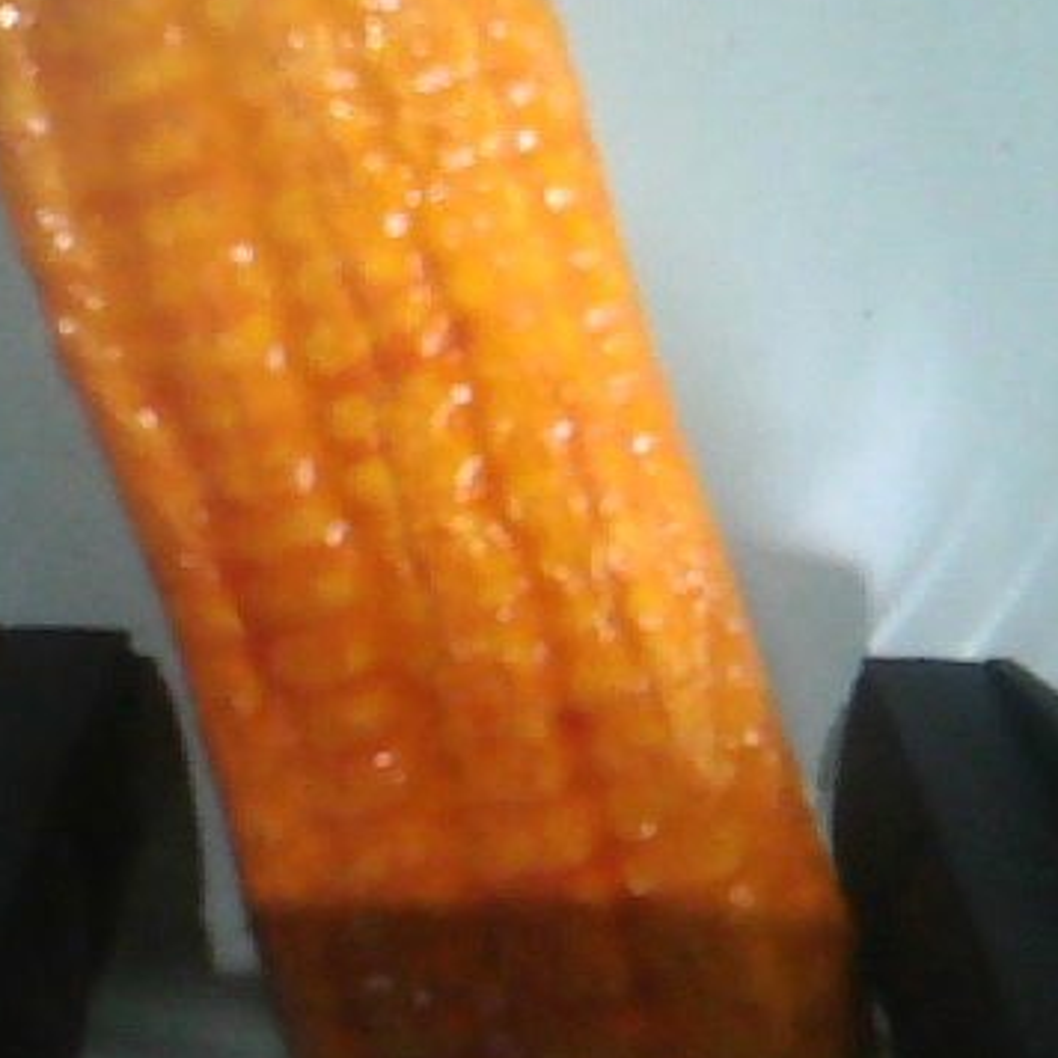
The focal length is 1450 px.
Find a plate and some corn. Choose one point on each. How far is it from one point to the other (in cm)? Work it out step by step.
Plate: at (1020, 87), depth ≈ 13.5 cm
Corn: at (301, 176), depth ≈ 9.0 cm
Gap across the image ≈ 6.2 cm
Depth gap = 13.5 - 9.0 = 4.5 cm
Distance = √(gap across the image² + depth gap²) = √(6.2² + 4.5²) = 7.7 cm
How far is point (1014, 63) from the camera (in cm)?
13.5
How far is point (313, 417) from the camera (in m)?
0.09
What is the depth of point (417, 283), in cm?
9.1
